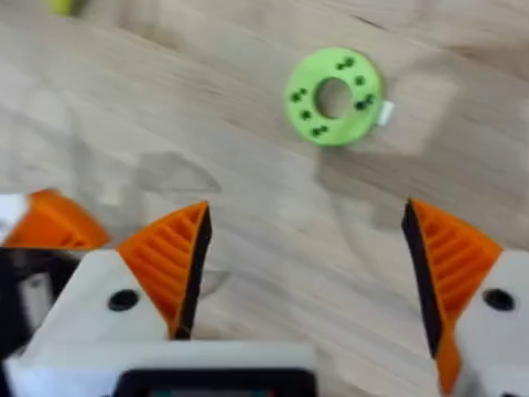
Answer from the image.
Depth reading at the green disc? 0.361 m
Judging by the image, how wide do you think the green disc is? 0.088 m
